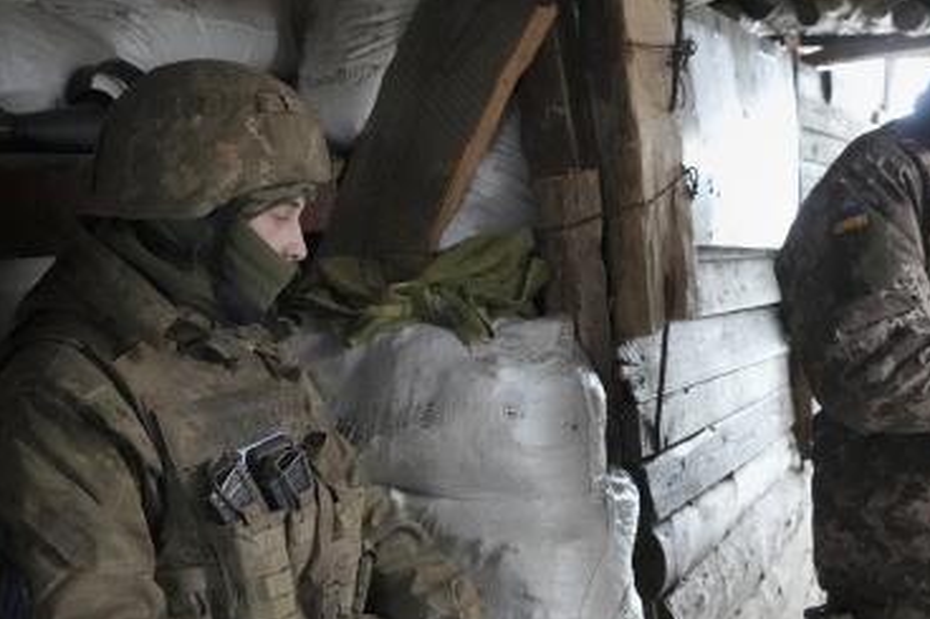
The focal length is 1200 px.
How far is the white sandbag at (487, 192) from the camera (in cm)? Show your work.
Opposite edges: (515, 112), (443, 247)
True size ≈ 39.0 cm
Size in the image = √((515 − 443)² + (247 − 112)²) = 153 px
Distance from the camera = focal length × true size ÷ size in the image = 1200 × 39.0 ÷ 153 = 305.9 cm
